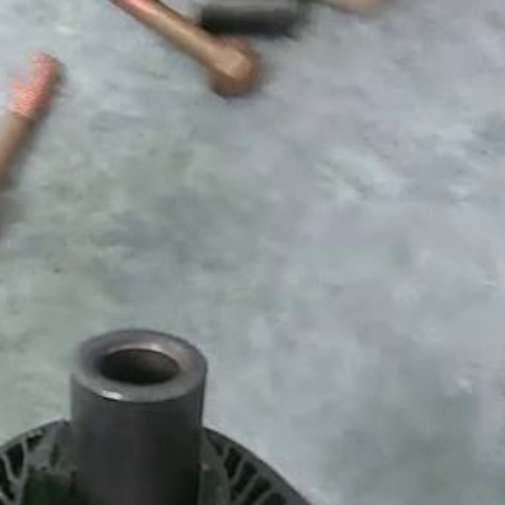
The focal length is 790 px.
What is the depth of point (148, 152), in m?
0.270
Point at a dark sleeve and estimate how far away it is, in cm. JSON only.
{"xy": [136, 439], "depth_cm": 10.6}
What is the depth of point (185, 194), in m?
0.262
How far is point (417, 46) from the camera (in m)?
0.271
